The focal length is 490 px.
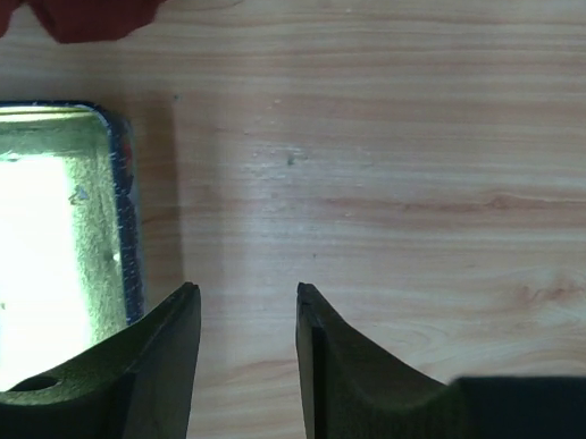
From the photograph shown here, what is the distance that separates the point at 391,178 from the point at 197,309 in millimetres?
158

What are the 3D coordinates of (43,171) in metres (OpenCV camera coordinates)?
(-0.124, -0.024, 0.235)

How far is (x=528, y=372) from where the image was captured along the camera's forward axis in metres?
0.31

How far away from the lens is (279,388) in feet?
0.92

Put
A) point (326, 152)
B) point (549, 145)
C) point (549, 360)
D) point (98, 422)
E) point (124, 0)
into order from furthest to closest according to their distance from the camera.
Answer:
point (549, 360), point (549, 145), point (326, 152), point (124, 0), point (98, 422)

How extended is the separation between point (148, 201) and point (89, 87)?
6.2 centimetres

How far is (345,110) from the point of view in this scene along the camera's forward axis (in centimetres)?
26.0

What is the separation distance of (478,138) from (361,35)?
8.7 cm

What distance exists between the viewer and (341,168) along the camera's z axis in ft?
0.87

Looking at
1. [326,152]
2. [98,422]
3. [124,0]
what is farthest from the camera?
[326,152]

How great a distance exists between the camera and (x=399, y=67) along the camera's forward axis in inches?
10.31

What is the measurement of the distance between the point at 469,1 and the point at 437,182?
96mm

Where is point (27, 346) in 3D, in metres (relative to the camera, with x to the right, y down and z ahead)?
(-0.140, 0.067, 0.248)

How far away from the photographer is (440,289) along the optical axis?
0.29 metres

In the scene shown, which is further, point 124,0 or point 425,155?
point 425,155

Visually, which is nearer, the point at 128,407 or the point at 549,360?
the point at 128,407

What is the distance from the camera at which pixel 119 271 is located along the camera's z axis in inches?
9.87

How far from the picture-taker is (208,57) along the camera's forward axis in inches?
9.58

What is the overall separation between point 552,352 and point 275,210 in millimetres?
198

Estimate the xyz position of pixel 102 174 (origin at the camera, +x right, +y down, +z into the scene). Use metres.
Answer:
(-0.096, -0.023, 0.241)

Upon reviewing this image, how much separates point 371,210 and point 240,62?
105 mm

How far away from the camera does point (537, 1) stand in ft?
0.89

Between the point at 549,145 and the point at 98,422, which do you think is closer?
the point at 98,422
